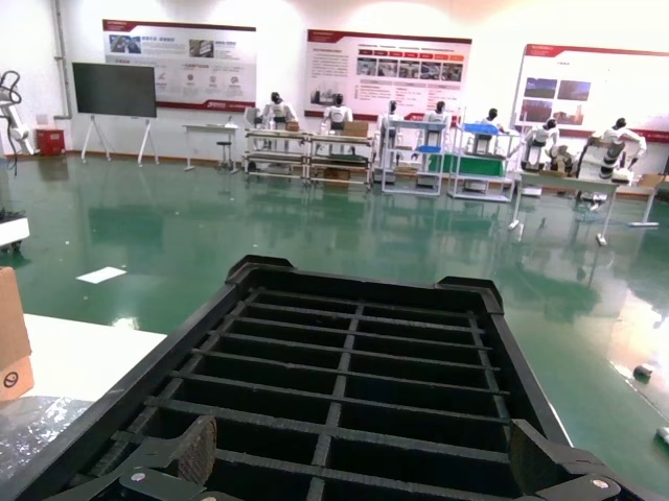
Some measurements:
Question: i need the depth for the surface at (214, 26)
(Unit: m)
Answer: 6.31 m

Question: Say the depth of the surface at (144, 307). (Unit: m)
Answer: 2.31 m

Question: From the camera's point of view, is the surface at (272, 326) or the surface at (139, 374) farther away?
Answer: The surface at (272, 326)

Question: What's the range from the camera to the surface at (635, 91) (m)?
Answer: 5.47 m

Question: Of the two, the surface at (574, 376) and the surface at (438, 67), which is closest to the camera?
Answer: The surface at (574, 376)

